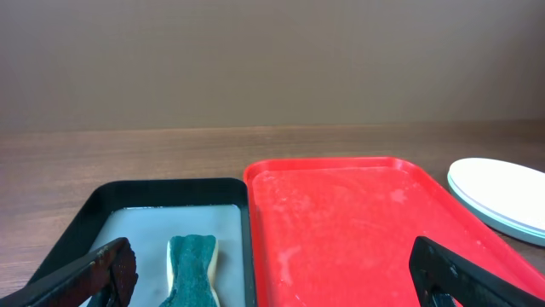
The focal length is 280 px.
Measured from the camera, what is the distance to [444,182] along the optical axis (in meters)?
0.458

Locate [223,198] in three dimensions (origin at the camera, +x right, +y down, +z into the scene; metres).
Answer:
(-0.067, 0.059, 0.374)

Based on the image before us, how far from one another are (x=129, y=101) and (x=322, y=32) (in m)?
0.414

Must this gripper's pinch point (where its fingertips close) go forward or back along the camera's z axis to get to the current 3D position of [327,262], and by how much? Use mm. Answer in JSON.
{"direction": "forward", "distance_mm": 209}

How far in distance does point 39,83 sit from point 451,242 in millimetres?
726

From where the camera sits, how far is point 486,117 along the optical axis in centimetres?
73.0

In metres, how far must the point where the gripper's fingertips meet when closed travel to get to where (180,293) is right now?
0.181

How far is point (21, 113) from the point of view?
53.6 centimetres

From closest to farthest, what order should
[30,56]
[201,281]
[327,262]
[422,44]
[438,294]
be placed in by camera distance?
1. [438,294]
2. [201,281]
3. [327,262]
4. [30,56]
5. [422,44]

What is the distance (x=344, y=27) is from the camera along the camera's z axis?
561mm

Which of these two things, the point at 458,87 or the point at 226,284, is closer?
the point at 226,284

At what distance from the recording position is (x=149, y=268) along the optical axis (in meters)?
0.285

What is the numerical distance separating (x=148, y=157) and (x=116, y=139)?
0.361 ft

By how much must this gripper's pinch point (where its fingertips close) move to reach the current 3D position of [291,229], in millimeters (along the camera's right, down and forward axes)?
(24, 60, 249)

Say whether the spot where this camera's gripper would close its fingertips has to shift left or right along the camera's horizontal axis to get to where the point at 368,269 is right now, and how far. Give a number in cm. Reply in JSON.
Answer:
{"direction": "right", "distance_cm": 10.4}

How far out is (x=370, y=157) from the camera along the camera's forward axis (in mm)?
527

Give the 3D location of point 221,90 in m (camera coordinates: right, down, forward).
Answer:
(-0.108, -0.133, 0.580)

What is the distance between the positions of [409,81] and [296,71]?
0.274 meters

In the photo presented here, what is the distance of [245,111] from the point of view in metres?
0.611

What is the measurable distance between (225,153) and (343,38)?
33.8 cm

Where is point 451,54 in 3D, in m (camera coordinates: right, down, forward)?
(0.410, -0.230, 0.628)

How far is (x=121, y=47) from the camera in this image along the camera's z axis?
509 mm

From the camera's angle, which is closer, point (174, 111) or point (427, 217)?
point (427, 217)

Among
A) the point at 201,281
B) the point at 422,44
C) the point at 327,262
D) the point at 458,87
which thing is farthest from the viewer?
the point at 458,87

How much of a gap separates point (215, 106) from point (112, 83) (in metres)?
0.202

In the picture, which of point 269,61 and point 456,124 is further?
point 456,124

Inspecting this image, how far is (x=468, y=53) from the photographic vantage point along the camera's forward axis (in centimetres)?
63.5
